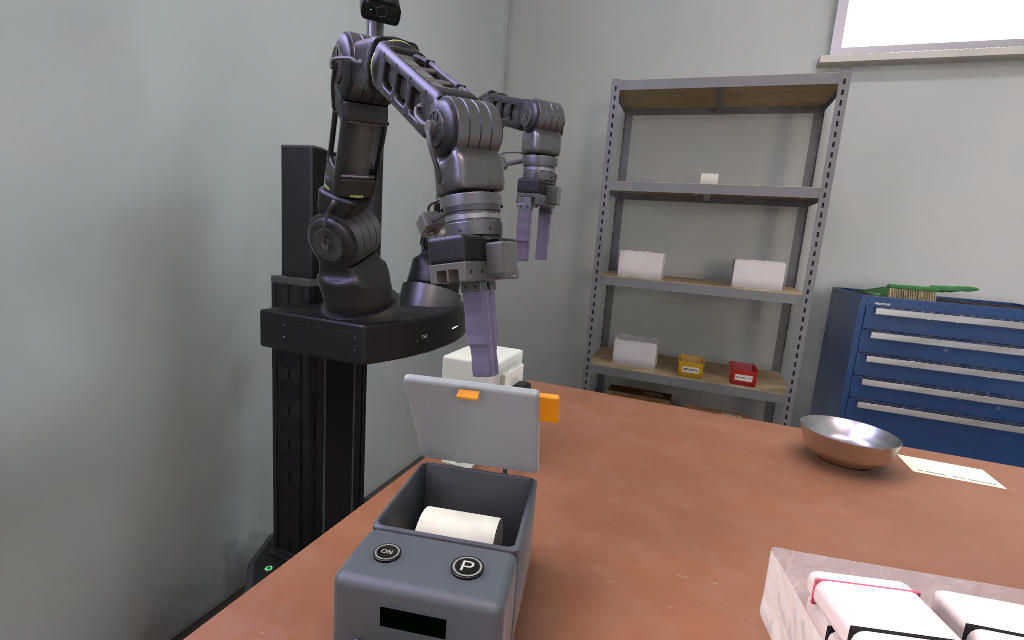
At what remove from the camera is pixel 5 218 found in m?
0.882

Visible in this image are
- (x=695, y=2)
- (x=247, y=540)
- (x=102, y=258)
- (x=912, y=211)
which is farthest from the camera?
(x=695, y=2)

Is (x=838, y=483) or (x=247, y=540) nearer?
(x=838, y=483)

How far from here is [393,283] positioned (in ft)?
6.671

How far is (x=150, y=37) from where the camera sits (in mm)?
1065

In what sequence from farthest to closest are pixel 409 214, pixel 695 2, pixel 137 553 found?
pixel 695 2
pixel 409 214
pixel 137 553

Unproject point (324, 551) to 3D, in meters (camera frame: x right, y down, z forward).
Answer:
(-0.201, 0.249, 0.534)

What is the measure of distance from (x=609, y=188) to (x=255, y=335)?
155.8cm

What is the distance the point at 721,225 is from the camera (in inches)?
98.35

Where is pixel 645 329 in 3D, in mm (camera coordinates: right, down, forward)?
(725, 52, 2699)

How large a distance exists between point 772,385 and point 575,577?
79.53 inches

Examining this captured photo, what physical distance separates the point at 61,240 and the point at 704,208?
244.8 centimetres

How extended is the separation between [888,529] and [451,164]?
0.731 m

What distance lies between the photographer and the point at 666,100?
237.7 centimetres

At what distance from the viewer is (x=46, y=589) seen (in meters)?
1.014

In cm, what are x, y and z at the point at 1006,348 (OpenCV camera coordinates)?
(176.4, 10.2, 177.2)

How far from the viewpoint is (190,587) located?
1327 millimetres

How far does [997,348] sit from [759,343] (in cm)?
87.7

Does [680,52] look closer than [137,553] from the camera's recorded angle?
No

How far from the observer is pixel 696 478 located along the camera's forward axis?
2.517 ft

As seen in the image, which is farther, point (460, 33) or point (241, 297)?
point (460, 33)

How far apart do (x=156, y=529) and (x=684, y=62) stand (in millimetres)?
2779

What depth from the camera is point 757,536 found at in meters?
0.622
